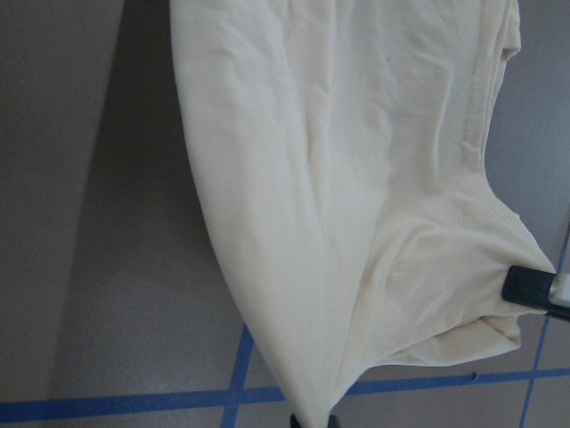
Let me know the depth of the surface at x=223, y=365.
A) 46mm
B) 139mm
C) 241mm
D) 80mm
C) 241mm
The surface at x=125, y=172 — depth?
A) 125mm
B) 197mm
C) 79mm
B) 197mm
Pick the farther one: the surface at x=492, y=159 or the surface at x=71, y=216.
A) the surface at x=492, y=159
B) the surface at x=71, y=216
A) the surface at x=492, y=159
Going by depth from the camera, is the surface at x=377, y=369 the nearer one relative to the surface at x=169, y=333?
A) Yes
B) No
B) No
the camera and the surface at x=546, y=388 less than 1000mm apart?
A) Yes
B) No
A) Yes
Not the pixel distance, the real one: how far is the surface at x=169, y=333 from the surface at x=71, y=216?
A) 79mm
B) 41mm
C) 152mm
A) 79mm
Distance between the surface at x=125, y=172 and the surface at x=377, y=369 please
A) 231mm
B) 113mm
A) 231mm
